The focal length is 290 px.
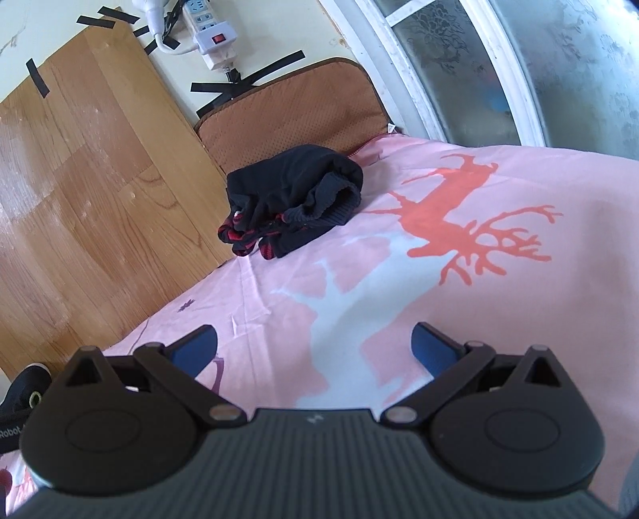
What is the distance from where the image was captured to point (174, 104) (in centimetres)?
46.1

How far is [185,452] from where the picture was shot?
0.04 metres

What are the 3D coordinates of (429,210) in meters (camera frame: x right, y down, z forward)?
(0.105, -0.045, 0.262)

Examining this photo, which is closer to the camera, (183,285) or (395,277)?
(395,277)

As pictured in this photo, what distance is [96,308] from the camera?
51.5 centimetres

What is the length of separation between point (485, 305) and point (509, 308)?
1.5 cm

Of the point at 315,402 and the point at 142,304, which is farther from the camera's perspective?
the point at 142,304

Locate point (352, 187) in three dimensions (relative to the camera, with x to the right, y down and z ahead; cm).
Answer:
(4.1, -8.2, 33.6)

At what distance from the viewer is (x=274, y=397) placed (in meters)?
0.17

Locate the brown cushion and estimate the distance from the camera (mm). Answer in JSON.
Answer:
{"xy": [292, 108], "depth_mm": 526}

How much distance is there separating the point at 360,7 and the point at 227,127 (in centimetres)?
42.4

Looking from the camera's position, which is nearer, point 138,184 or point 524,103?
point 524,103

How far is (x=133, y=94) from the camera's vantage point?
1.404 ft

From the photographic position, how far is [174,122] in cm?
47.3

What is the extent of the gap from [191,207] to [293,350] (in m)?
0.43

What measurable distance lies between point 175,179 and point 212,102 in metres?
0.16

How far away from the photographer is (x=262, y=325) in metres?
0.24

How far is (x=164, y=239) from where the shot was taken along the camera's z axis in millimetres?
530
